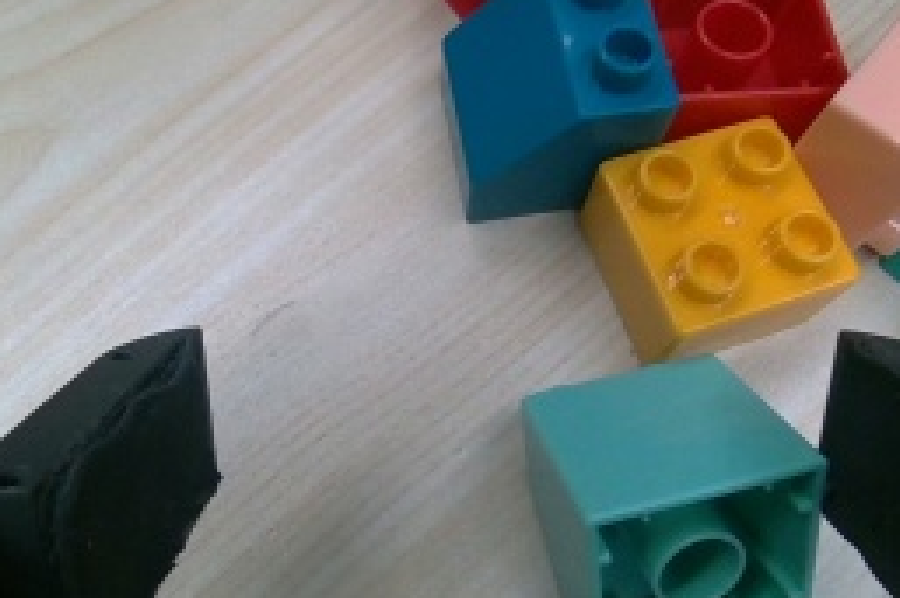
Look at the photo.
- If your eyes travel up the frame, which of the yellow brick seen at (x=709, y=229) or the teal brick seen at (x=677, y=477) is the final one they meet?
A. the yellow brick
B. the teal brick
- A. the yellow brick
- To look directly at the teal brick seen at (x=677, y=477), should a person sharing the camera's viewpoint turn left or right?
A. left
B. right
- B. right
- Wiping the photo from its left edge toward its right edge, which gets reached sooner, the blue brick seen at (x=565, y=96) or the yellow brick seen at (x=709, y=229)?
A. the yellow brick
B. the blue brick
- B. the blue brick
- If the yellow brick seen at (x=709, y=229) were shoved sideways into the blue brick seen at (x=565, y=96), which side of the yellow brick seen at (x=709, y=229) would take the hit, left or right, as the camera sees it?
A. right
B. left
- B. left
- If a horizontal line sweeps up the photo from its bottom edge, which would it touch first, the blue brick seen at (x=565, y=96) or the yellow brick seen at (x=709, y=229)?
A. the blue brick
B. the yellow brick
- B. the yellow brick
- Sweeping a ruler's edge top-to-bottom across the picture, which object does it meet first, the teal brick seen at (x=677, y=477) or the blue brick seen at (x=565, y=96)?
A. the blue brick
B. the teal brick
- A. the blue brick
